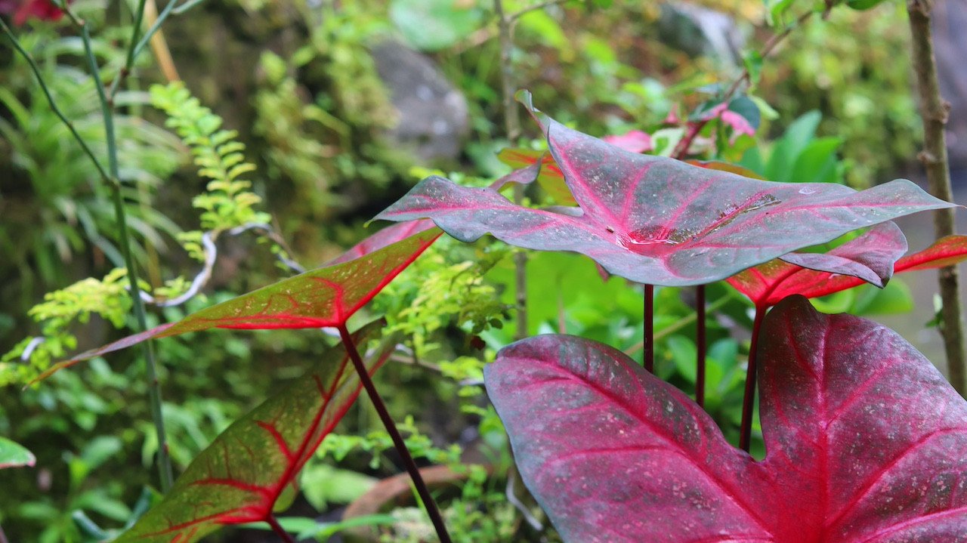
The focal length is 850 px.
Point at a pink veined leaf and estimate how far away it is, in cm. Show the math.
Location: (659, 213)
Edge pixels: (387, 208), (953, 205)
Apparent size = √((953 - 387)² + (208 - 205)²) = 566 px
True size ≈ 23.7 cm
Distance from the camera = focal length × true size / apparent size = 850 × 23.7 / 566 = 35.6 cm
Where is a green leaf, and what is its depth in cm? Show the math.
Location: (260, 452)
Edge pixels: (117, 541), (393, 338)
Apparent size = √((393 - 117)² + (541 - 338)²) = 343 px
True size ≈ 17.8 cm
Distance from the camera = focal length × true size / apparent size = 850 × 17.8 / 343 = 44.1 cm
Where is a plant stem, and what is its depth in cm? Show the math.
Location: (131, 262)
Edge pixels: (84, 26), (169, 486)
Apparent size = √((169 - 84)² + (486 - 26)²) = 468 px
True size ≈ 28.6 cm
Distance from the camera = focal length × true size / apparent size = 850 × 28.6 / 468 = 51.9 cm
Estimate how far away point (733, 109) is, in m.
0.63
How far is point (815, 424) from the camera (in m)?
0.35
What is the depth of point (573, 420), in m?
0.33
